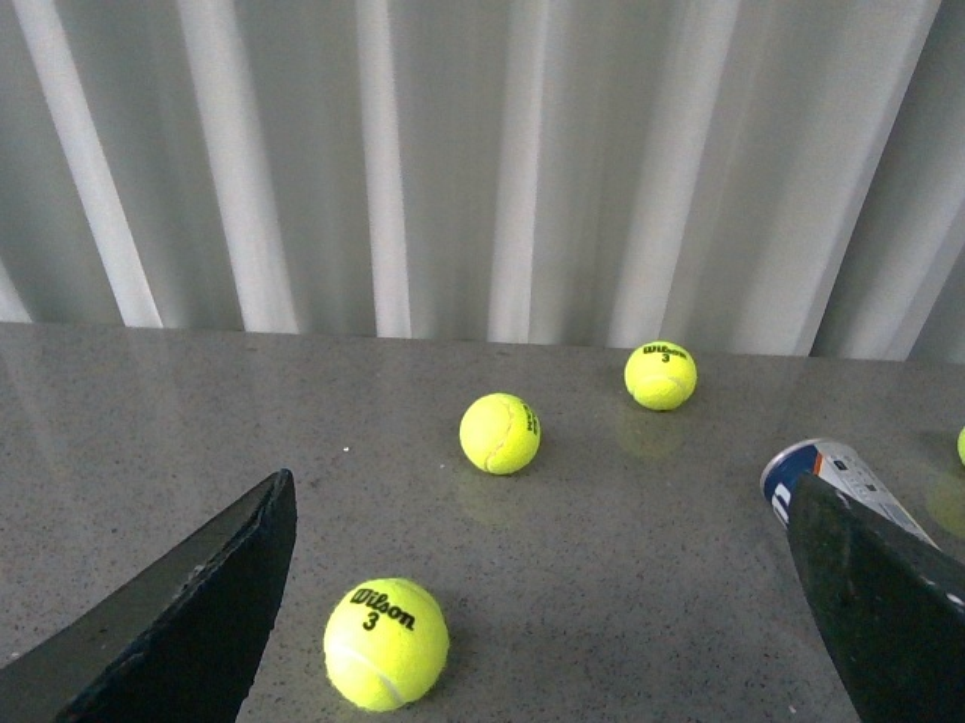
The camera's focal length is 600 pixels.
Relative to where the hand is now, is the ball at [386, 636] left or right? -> Left!
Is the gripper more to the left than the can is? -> yes
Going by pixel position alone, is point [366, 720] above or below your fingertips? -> Point [366, 720] appears below the fingertips in the camera image.
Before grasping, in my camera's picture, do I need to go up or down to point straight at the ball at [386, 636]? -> Move down in the image.
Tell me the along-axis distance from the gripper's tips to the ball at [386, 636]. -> Roughly 0.123 m.
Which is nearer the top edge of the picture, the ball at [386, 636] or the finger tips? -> The finger tips are nearer the top of the picture than the ball at [386, 636].
